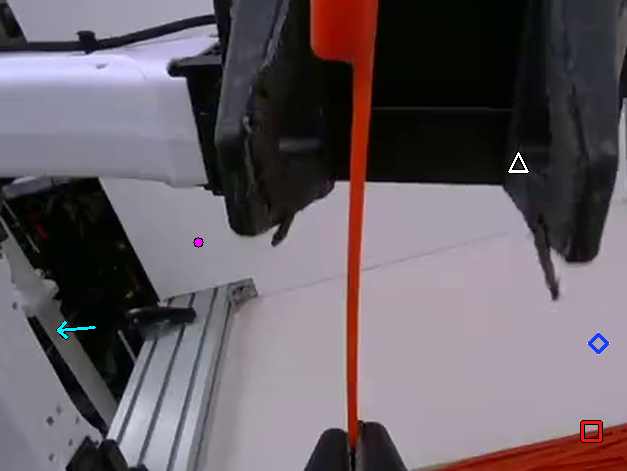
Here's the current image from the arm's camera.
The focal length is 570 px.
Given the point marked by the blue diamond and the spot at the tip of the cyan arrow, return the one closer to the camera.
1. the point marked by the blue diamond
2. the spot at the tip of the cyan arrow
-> 1
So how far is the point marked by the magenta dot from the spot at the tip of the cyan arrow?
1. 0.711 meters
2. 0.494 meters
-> 2
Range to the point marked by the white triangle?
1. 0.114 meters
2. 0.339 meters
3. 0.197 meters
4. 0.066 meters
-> 1
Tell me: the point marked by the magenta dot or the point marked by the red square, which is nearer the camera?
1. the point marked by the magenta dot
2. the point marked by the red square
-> 2
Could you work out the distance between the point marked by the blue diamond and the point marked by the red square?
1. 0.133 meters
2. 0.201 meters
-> 1
